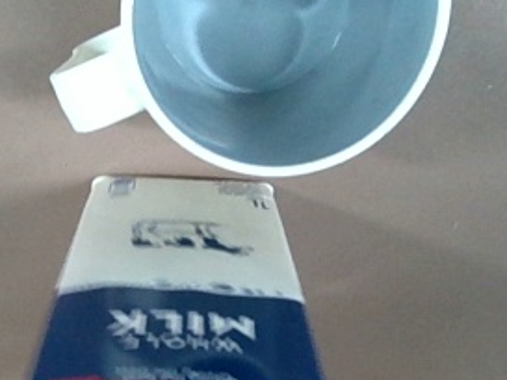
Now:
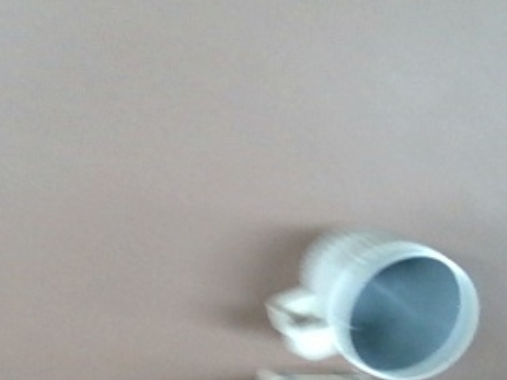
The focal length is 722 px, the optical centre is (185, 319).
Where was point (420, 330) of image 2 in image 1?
[354, 89]
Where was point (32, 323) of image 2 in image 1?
out of view
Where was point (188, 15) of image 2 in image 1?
out of view
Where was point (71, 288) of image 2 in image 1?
out of view
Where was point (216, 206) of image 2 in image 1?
out of view
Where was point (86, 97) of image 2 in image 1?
out of view
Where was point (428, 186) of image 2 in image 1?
out of view
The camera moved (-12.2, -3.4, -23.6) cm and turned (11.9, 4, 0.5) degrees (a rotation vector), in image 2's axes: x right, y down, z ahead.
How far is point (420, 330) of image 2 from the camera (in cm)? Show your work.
Same point in image 1: (354, 89)
Lens distortion: small
With the camera's turn undone = (354, 89) rotated by (-11.9, -4, -0.5) degrees = (294, 247)
Shift in x = 294 − 420 = -126 px
Pixels from centre = 294 − 185 = 109 px
Depth = (focal length × move right − pixels from centre × move ahead) ÷ shift = (722 × (-12.2) − 109 × (-23.6)) ÷ (-126) = (-8808.4 − (-2572.4)) ÷ (-126) = -6236 ÷ (-126) = 49.5 cm
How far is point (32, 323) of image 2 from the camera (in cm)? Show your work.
Same point in image 1: out of view, so can't triangulate
Depth by eye ≈ 51.7 cm
